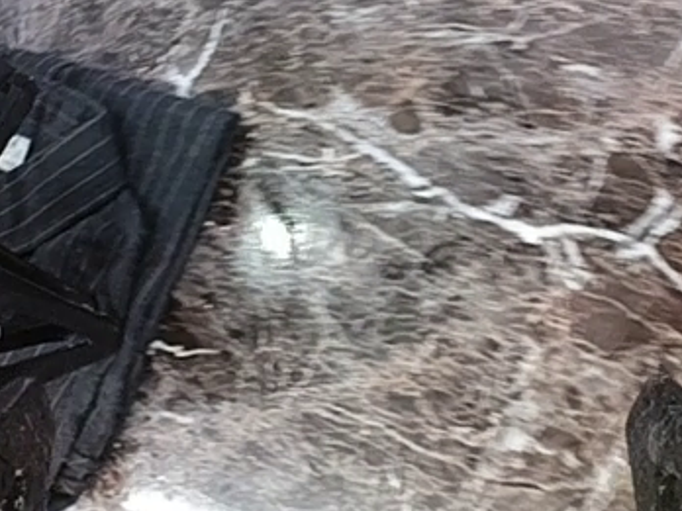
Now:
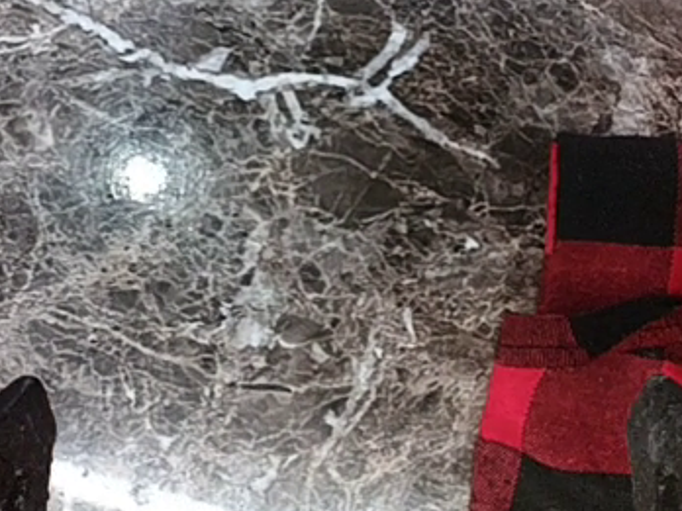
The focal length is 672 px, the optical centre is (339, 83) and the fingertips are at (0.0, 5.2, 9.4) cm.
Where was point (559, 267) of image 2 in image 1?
out of view
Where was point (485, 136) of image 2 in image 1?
out of view
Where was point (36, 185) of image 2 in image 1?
[323, 295]
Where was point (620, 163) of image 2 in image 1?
out of view
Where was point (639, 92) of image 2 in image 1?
out of view
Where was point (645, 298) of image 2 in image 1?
out of view
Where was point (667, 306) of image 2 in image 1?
out of view
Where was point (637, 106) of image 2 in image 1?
out of view
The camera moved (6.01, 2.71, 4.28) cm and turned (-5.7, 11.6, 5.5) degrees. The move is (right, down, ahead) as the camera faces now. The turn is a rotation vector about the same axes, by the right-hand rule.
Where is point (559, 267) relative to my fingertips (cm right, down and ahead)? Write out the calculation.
In image 1: out of view, so can't triangulate
Depth ≈ 18.1 cm
Right of the camera ≈ 6.3 cm
Down from the camera ≈ 5.3 cm
Offset = (right, down, depth) - fingertips = (6.3, 5.3, 18.1) - (0.0, 5.2, 9.4) = (6.3, 0.1, 8.7) cm
Between the fingers? no
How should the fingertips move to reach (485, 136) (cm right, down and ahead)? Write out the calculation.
In image 1: out of view, so can't triangulate
Depth ≈ 21.3 cm
Right of the camera = (x - centre x) · depth / focal length = (485 - 339) · 21.3 / 672 = 4.6 cm
Down from the camera = (y - centre y) · depth / focal length = (136 - 83) · 21.3 / 672 = 1.7 cm
Offset = (right, down, depth) - fingertips = (4.6, 1.7, 21.3) - (0.0, 5.2, 9.4) = (4.6, -3.5, 11.9) cm
Between the fingers? no
